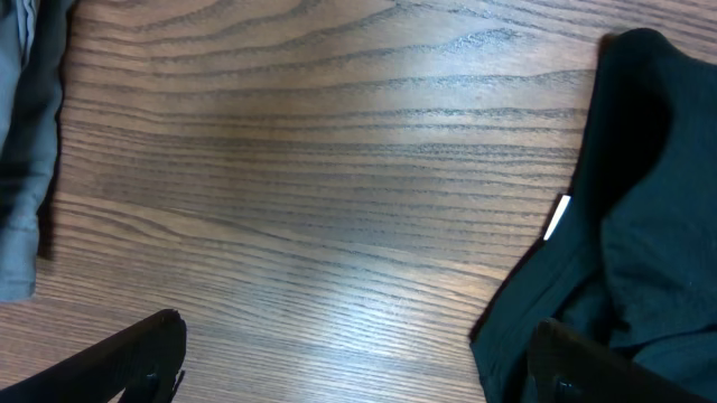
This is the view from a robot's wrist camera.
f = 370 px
Prompt: How much do the fingers need to go left or right to get in line with the dark cloth at 618,278?
Response: 14.3 centimetres to the right

Prompt: Camera view: the grey garment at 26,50 left or right of the gripper?
Response: left

Prompt: Compute the lateral displacement of the small white label from the center of the fingertips.
Response: 10.8 centimetres to the right

Prompt: Distance from the jaw tips to the dark cloth at 618,278 along the approach axis?
Response: around 9.0 centimetres

Prompt: Along the gripper's pointing direction, would the small white label lie beyond a 5 centimetres advance? True or false?
Response: true

